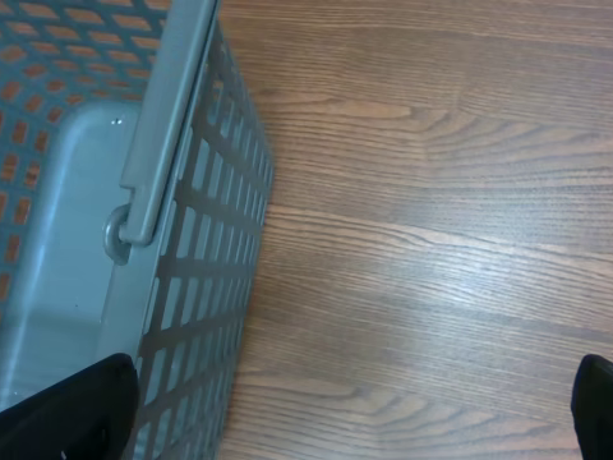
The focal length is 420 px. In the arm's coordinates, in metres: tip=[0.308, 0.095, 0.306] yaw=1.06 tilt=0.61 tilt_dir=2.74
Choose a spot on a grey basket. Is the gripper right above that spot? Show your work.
Grey basket: at (106, 165)
Spot straight below the gripper: (370, 314)
Error right in the image ≈ -0.283 m
Error up in the image ≈ 0.153 m
Image right, in the arm's axes = (cos(yaw), sin(yaw)) = (cos(1.06), sin(1.06)) = (0.489, 0.872)
Image up, in the arm's axes = (-sin(yaw), cos(yaw)) = (-0.872, 0.489)
Move = error right * image right + error up * image up = -0.283 * (0.489, 0.872) + 0.153 * (-0.872, 0.489) = (-0.272, -0.172) m
Target = tip + move = (0.308, 0.095) + (-0.272, -0.172) = (0.036, -0.077) m
Distance to move = sqrt((-0.272)^2 + (-0.172)^2) = 0.322 m
Lined up (within 0.02 m)? 0.322 >= 0.02, so no
